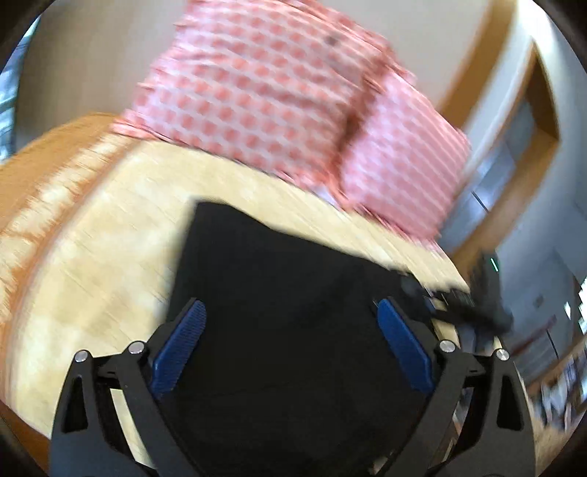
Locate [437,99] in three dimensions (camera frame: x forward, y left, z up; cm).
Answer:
(50.7, -46.6, 45.4)

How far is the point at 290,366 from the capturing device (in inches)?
6.27

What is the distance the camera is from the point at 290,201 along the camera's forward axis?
0.398m

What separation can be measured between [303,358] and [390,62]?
67.1cm

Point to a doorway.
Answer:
[514, 158]

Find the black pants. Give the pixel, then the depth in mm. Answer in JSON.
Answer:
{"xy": [279, 294], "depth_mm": 208}

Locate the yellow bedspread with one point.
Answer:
(92, 264)

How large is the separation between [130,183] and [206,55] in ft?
0.964

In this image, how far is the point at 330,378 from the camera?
163 millimetres

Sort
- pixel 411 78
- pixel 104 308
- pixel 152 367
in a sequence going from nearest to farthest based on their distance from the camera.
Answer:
1. pixel 152 367
2. pixel 104 308
3. pixel 411 78

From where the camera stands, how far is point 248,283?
202 mm

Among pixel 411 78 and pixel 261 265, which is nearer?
pixel 261 265

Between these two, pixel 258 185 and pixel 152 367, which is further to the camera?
pixel 258 185

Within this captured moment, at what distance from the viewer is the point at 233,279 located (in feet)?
0.648

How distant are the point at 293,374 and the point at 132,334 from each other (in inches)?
5.03

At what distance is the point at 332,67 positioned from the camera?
0.377 meters

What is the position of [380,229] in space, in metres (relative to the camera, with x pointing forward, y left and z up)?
(0.523, -0.216, 0.029)

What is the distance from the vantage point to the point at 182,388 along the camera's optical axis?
112 millimetres

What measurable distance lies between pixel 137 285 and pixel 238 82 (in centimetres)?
39.0

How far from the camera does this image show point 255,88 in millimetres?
359
